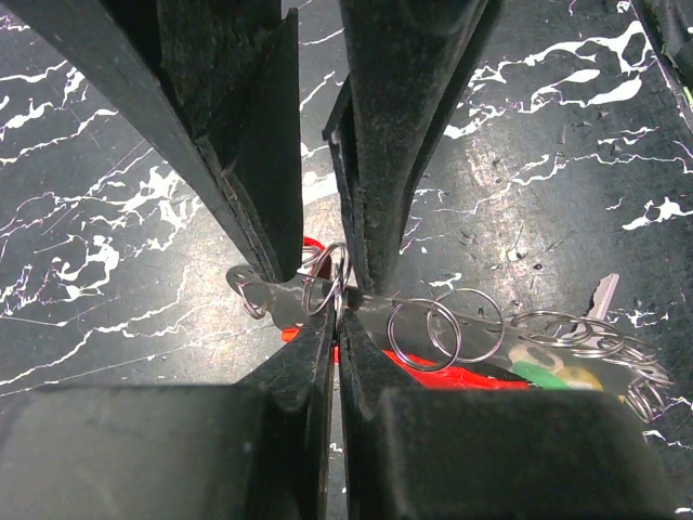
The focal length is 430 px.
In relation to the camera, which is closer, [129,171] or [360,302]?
[360,302]

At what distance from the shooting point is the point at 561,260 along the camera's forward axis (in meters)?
0.203

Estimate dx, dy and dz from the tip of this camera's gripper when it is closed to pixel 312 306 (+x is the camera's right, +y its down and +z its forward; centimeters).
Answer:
(-1.1, 0.2, 5.4)

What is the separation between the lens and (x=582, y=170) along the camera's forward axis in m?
0.208

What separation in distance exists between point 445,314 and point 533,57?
14.3 cm

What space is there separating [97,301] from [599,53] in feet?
1.000

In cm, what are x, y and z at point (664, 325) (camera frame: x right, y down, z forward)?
(14.8, 2.8, 19.1)

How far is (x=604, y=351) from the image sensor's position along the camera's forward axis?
191mm

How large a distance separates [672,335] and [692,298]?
0.019 m

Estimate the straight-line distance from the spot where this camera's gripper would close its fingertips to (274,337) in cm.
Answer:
8.3

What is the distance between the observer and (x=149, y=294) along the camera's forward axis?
24.0cm

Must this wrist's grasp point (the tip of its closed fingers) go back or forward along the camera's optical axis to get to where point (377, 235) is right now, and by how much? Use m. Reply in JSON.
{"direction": "back", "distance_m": 0.058}

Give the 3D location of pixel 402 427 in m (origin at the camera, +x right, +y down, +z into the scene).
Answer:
(0.005, 0.012, 0.032)

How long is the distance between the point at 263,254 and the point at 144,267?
164 mm

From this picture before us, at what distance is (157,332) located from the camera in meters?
0.236

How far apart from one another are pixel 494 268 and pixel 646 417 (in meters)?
0.091

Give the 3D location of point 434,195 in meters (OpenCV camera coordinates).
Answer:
(0.050, -0.035, 0.219)

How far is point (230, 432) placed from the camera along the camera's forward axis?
3.2 centimetres

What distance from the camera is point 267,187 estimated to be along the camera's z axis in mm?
104

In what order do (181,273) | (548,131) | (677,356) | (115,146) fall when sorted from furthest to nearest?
(115,146) → (181,273) → (548,131) → (677,356)

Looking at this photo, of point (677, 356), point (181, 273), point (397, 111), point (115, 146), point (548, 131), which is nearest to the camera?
point (397, 111)

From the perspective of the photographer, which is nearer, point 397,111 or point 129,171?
point 397,111

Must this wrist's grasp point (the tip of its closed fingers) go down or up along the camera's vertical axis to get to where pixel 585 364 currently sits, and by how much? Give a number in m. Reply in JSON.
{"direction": "down", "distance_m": 0.027}

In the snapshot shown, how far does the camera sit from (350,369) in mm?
89

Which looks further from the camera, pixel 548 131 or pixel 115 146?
pixel 115 146

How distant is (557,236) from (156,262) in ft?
0.703

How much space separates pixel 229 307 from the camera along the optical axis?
23.0 centimetres
